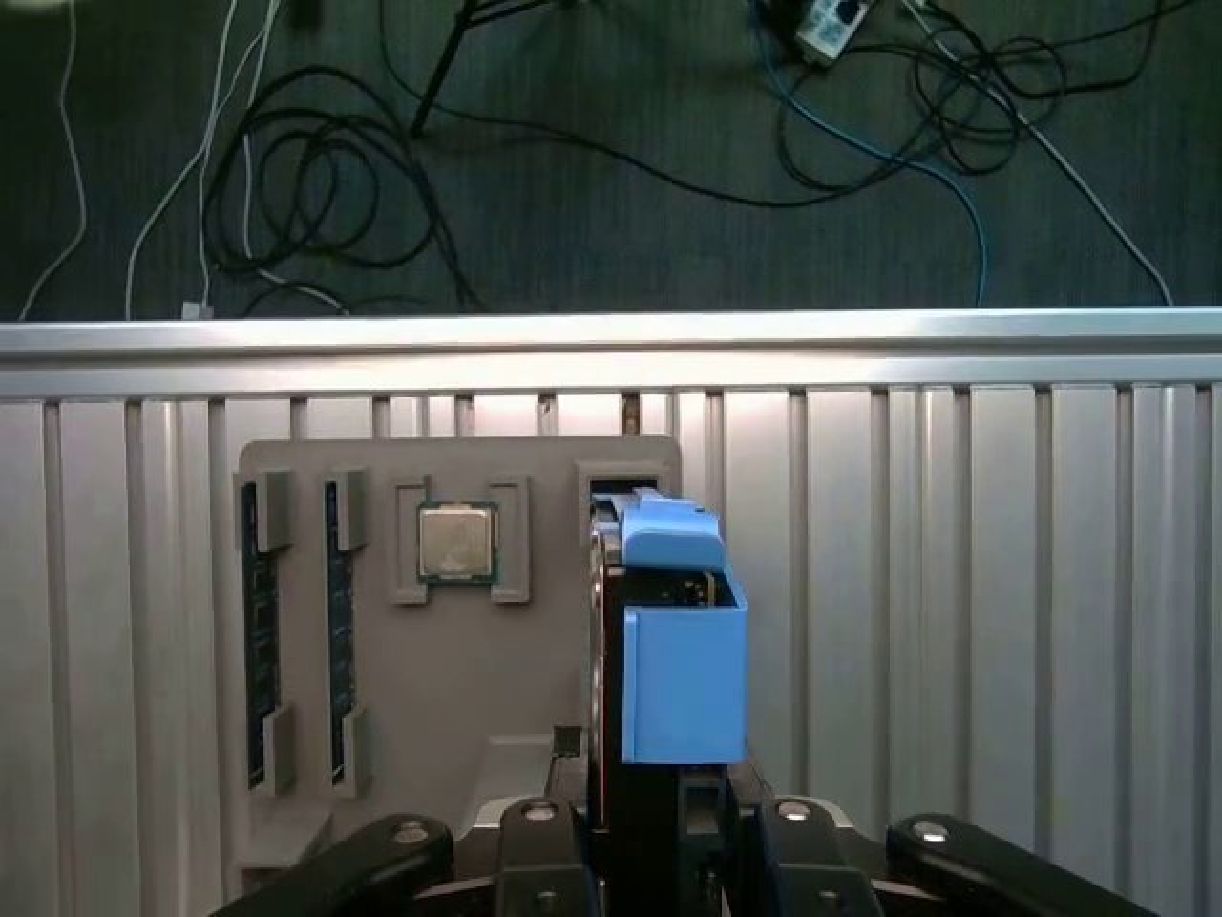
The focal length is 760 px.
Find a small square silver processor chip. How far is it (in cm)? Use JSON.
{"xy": [455, 530], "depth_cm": 34.2}
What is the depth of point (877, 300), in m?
1.21
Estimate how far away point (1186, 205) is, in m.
1.20
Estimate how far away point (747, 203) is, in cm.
120.6
